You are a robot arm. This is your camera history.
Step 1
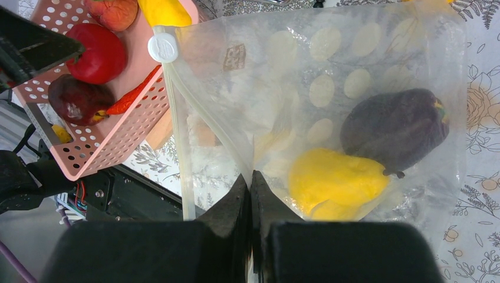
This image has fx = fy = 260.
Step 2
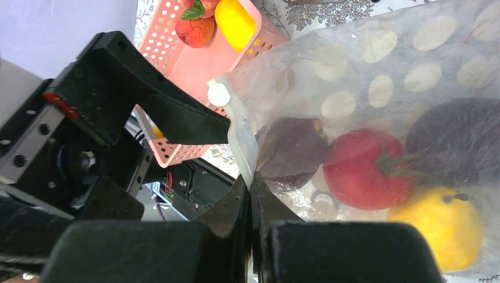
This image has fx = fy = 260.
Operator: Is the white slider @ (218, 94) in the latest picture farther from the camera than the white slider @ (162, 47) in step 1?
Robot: yes
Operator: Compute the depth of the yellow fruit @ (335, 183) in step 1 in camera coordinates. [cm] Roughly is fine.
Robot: 21 cm
